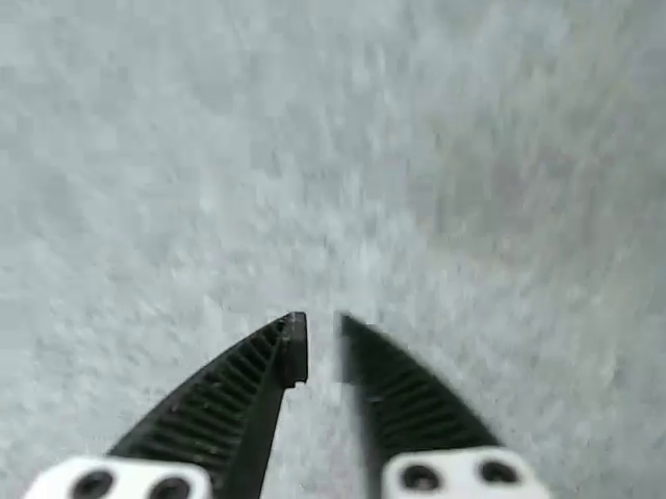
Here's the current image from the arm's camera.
Q: Taking depth into account, what's the distance between the spot at (57, 299) and the spot at (224, 92)?
A) 4.2 cm B) 8.6 cm C) 12.3 cm D) 6.0 cm
A: C)
Q: Check which of the spot at (325, 381) and the spot at (400, 419) is farther from the camera.
A) the spot at (325, 381) B) the spot at (400, 419)
A: A)
Q: What's the depth to the spot at (224, 92)?
A) 26.8 cm B) 18.7 cm
A: B)
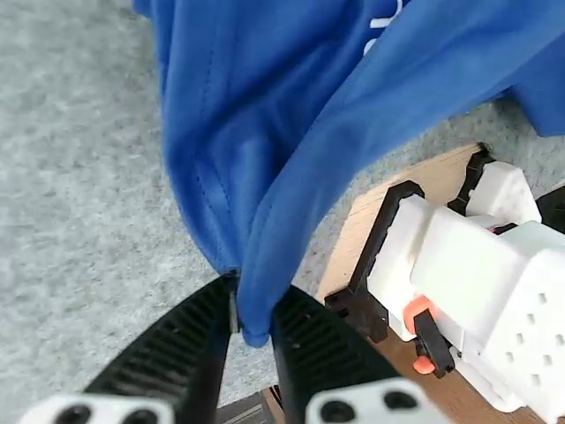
Q: Taking depth into account, what's the distance between the spot at (287, 73) and the spot at (507, 113)?
A) 12.7 cm B) 23.0 cm
A: A)
Q: Check which of the spot at (186, 378) and the spot at (16, 113) is farther from the camera.
A) the spot at (16, 113) B) the spot at (186, 378)
A: A)
Q: What's the depth to the spot at (287, 73)?
A) 130.0 cm B) 61.6 cm C) 29.2 cm D) 13.9 cm
A: D)
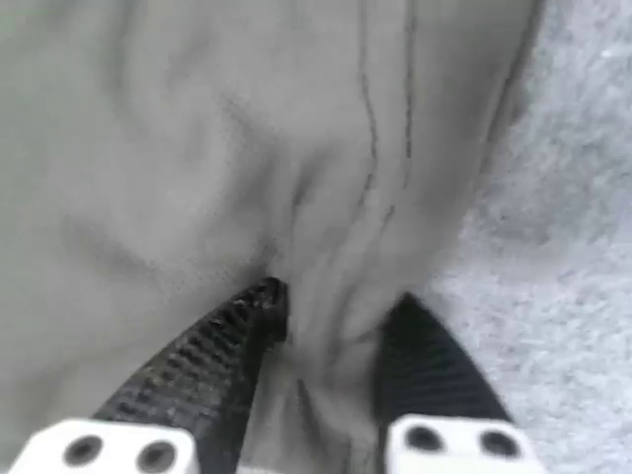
Q: Taking depth into account, what's the distance between the spot at (599, 179) and the spot at (304, 161)?
A) 3.4 cm B) 7.3 cm
A: B)
Q: Check which of the spot at (53, 191) and the spot at (133, 20) is farther from the camera.
A) the spot at (53, 191) B) the spot at (133, 20)
A: A)
Q: What's the depth to the spot at (117, 104)?
A) 10.9 cm B) 17.8 cm C) 6.6 cm
A: A)
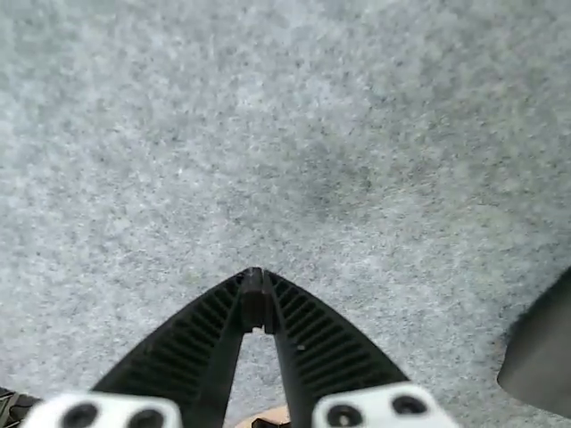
Q: Taking depth into account, what's the distance between the spot at (249, 53) and the spot at (100, 103)?
A) 1.5 cm B) 2.8 cm C) 0.8 cm D) 5.0 cm
A: D)
Q: Check which of the spot at (111, 53) and the spot at (86, 320) is farther from the camera.
A) the spot at (111, 53) B) the spot at (86, 320)
A: B)
Q: What's the depth to the spot at (100, 103)?
A) 13.0 cm B) 25.8 cm C) 6.6 cm D) 51.1 cm
A: A)
